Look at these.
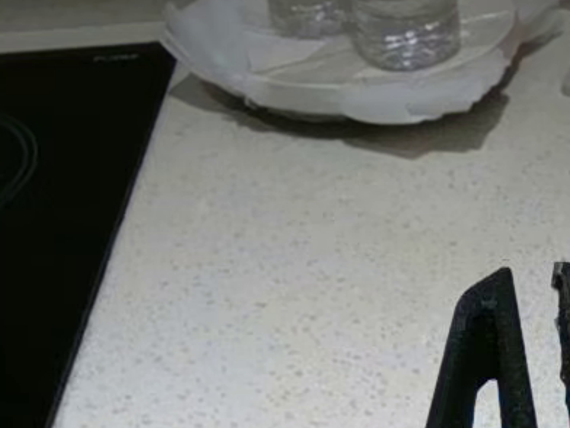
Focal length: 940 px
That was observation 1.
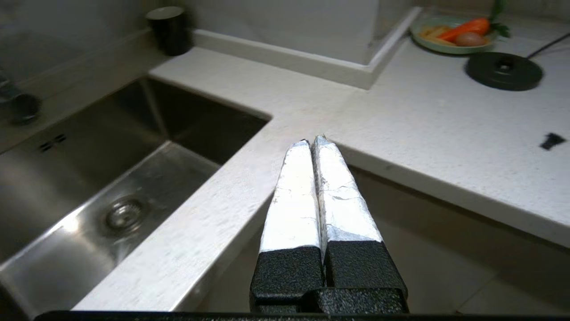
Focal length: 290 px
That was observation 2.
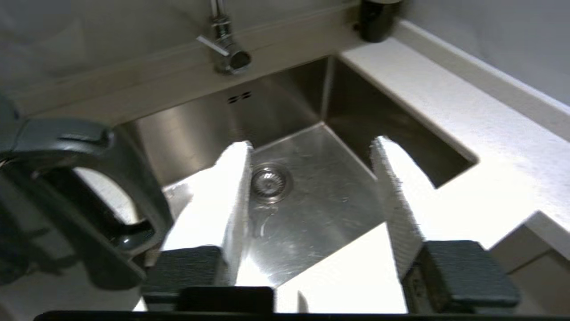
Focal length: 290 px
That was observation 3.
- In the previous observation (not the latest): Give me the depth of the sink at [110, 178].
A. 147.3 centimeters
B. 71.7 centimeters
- B
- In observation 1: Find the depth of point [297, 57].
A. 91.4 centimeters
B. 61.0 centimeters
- B
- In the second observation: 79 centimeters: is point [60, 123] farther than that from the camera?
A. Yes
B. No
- B
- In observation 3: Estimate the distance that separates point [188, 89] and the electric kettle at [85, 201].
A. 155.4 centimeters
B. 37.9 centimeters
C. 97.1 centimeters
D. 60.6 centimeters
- B
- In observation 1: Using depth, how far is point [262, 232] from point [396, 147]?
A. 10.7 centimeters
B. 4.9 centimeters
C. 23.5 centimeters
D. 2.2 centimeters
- A
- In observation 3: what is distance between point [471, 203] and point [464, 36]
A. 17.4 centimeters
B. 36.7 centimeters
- B
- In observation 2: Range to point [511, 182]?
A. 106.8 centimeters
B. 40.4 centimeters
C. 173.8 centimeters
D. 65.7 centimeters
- B
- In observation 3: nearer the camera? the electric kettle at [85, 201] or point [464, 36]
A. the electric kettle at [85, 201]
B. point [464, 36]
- A
